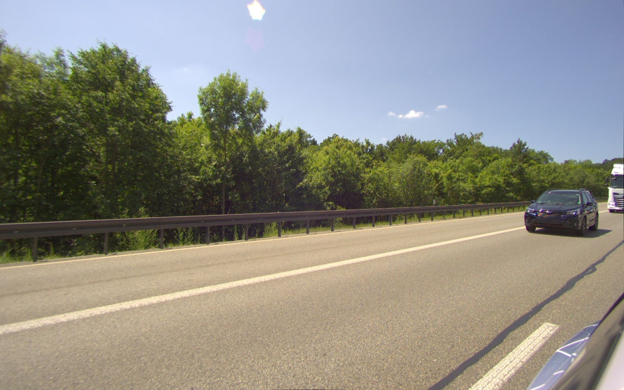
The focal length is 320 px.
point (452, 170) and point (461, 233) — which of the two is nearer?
point (461, 233)

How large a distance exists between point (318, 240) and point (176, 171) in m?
10.5

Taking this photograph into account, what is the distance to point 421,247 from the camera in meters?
8.78

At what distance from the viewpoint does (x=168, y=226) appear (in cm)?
867

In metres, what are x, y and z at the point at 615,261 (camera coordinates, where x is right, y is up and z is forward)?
(6.84, -1.50, 7.17)

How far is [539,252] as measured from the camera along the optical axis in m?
8.28

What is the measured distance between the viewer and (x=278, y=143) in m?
18.5

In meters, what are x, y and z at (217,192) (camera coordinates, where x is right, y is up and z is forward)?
(-5.09, -0.06, 18.14)

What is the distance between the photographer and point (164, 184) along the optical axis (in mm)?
15565

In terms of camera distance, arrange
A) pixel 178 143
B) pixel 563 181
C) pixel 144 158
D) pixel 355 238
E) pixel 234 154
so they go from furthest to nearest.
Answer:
pixel 563 181 > pixel 234 154 > pixel 178 143 > pixel 144 158 > pixel 355 238

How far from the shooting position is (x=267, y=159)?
63.9 ft

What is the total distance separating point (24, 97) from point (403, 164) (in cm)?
2645

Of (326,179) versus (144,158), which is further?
(326,179)

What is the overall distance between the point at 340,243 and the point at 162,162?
33.2 ft

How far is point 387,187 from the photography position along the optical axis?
2812 cm

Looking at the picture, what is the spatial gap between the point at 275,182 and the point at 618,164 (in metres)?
29.7

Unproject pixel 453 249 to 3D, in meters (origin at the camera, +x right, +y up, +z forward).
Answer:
(3.82, -1.47, 8.49)

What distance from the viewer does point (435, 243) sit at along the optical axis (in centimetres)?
941

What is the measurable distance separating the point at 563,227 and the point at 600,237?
1.09m

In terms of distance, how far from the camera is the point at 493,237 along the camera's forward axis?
1085 centimetres

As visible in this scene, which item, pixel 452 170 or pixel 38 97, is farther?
pixel 452 170

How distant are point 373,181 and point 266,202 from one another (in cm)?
801

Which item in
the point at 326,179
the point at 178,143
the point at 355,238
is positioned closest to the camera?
the point at 355,238
